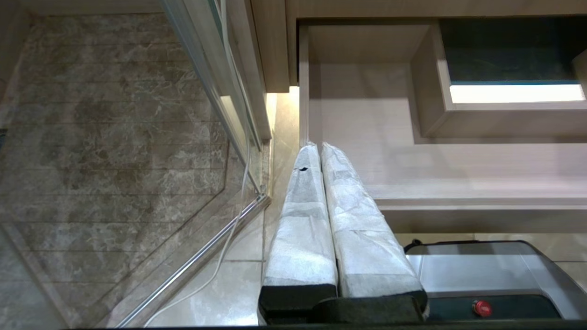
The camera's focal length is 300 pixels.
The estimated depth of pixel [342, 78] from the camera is 71.2 centimetres.
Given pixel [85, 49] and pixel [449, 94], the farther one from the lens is pixel [85, 49].
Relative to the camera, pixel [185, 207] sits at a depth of 85.1 centimetres.
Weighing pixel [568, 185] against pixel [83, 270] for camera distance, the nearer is pixel [568, 185].
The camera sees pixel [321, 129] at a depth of 67.2 centimetres.
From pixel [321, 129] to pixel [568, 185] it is 52.8 centimetres.
